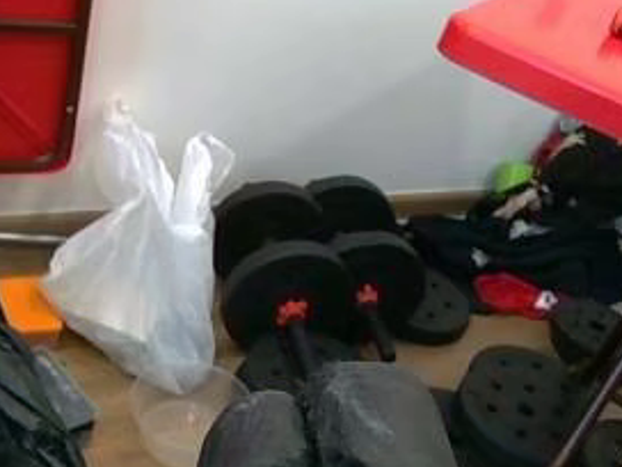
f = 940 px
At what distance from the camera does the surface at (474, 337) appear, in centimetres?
151.5 centimetres

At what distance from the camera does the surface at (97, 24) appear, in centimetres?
124.0 centimetres

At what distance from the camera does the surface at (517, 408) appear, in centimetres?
129.9 centimetres

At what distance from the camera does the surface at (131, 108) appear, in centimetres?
133.7 centimetres

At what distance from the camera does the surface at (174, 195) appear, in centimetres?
123.4 centimetres

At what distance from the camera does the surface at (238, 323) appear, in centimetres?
128.8 centimetres

